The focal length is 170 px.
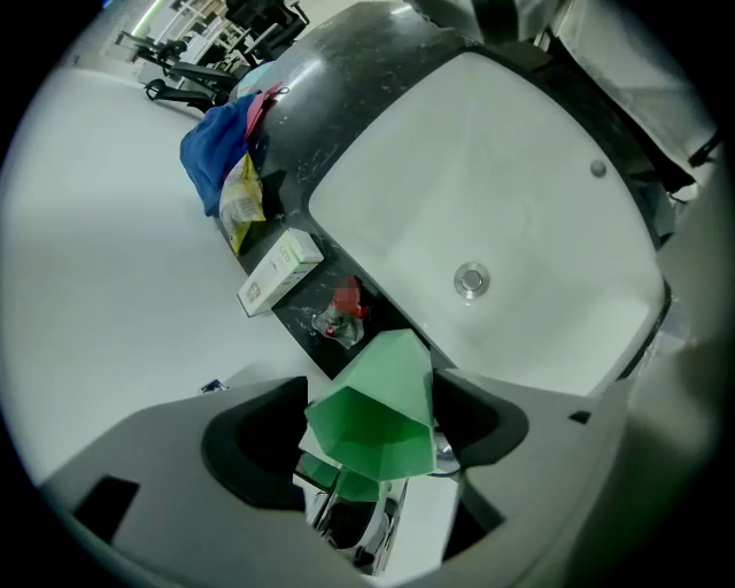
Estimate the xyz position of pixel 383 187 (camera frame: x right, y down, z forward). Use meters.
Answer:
(0.012, -0.096, 0.146)

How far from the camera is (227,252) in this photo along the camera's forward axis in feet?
0.661

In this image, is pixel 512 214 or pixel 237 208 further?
pixel 237 208

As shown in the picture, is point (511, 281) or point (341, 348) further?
point (341, 348)

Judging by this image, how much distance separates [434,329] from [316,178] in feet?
0.631

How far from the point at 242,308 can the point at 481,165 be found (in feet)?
0.929

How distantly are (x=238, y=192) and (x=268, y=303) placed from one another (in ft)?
0.416

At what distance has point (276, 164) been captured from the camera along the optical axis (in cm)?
16.5

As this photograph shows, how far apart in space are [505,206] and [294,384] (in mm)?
203

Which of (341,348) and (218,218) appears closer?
(341,348)

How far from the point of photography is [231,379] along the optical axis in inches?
4.63

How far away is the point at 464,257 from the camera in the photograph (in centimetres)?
14.0

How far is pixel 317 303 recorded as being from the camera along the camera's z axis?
17.6 centimetres

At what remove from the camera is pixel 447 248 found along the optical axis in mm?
142

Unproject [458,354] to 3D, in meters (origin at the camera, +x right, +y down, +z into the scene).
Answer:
(0.088, 0.062, 0.155)

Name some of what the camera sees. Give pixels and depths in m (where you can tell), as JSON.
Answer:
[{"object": "green cup", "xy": [378, 427]}, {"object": "faucet", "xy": [358, 523]}, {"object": "sink", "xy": [518, 194], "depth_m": 0.113}]

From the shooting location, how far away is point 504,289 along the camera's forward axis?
0.135m

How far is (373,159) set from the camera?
141mm
